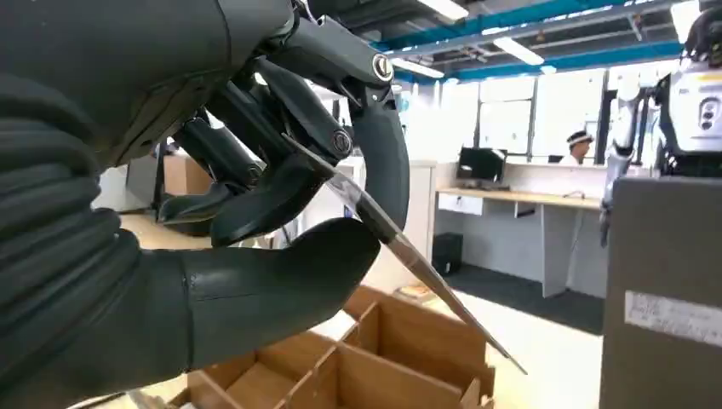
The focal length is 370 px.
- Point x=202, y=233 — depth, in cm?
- Around 109.3 centimetres.
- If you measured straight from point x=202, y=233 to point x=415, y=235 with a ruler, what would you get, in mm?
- Around 713 millimetres.
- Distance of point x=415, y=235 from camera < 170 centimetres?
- Yep.
